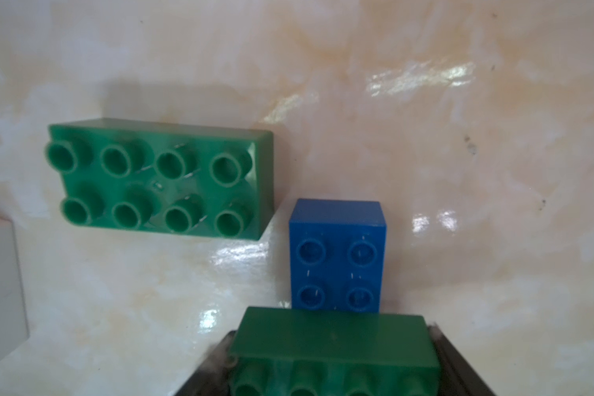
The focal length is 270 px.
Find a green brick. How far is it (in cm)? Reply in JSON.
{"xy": [333, 379], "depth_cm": 7.9}
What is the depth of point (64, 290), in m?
0.114
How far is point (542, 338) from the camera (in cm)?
11.4
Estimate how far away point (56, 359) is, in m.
0.127
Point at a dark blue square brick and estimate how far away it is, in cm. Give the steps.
Location: (338, 256)
Edge pixels: (290, 254), (384, 257)
Size in the image = √((384 − 290)² + (257 − 254)²) = 94 px
Physical size ≈ 3.0 cm
Depth = focal length × physical size / size in the image = 270 × 3.0 / 94 = 8.6 cm
